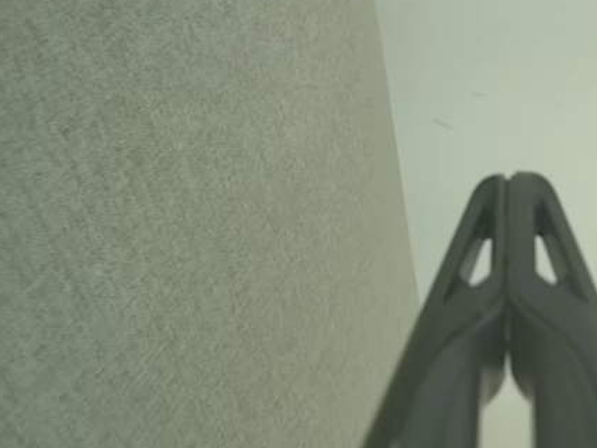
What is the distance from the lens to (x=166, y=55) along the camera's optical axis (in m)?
0.24

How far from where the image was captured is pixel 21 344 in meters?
0.19

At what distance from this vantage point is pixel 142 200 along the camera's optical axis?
9.10 inches

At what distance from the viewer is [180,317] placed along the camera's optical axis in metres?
0.25

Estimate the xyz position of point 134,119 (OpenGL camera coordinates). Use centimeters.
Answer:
(-4.7, 3.2, -22.6)

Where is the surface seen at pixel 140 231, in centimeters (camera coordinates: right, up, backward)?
(-4.6, -0.2, -23.1)

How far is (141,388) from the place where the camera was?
235 mm

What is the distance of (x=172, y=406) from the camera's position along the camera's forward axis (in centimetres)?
24.9

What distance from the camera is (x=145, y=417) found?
239 millimetres

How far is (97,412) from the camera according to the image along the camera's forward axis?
21.9 centimetres

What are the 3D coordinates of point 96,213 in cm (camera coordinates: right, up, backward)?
(-5.4, 0.4, -21.4)

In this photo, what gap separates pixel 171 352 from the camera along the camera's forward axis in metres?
0.25

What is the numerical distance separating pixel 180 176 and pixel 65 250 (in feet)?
0.18
